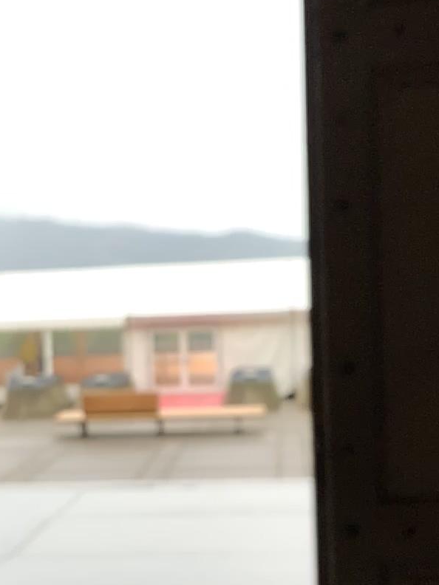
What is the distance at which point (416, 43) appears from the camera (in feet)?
12.7

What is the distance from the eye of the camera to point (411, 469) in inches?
152

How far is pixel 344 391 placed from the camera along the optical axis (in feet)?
12.8

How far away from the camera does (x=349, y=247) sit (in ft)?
12.8
